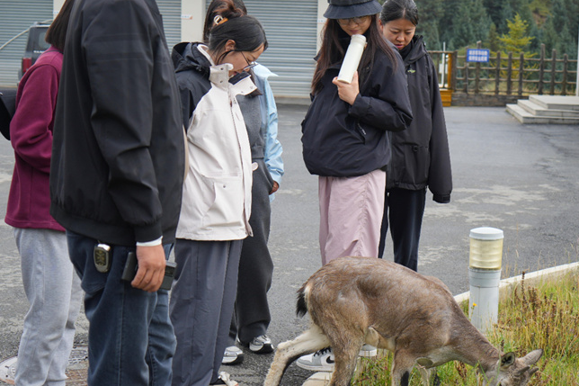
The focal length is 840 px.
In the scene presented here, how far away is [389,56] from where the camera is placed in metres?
4.44

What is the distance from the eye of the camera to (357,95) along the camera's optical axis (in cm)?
432

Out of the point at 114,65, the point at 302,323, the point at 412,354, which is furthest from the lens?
the point at 302,323

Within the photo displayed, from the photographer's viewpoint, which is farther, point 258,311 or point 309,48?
point 309,48

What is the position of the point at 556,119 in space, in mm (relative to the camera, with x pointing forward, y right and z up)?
(23030, 7383, 2035)

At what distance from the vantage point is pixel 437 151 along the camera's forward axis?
16.9ft

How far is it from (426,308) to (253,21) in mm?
1583

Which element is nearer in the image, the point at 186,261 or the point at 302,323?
the point at 186,261

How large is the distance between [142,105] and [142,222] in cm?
35

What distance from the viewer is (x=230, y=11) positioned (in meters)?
5.10

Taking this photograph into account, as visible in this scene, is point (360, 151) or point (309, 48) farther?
point (309, 48)

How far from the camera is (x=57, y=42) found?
3580 millimetres

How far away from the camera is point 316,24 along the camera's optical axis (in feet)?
92.8

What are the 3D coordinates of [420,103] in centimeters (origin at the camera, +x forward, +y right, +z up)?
(503, 78, 54)

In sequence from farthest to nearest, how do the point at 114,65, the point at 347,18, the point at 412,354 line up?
the point at 347,18 → the point at 412,354 → the point at 114,65

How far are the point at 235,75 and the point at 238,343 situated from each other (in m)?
1.82

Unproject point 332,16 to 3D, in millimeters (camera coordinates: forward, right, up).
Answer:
(4352, 221, 911)

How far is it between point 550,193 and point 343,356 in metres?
8.01

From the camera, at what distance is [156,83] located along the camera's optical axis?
2665mm

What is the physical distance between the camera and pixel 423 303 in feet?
12.2

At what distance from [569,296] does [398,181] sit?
1509mm

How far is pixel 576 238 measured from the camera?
27.2ft

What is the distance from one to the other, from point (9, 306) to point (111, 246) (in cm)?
355
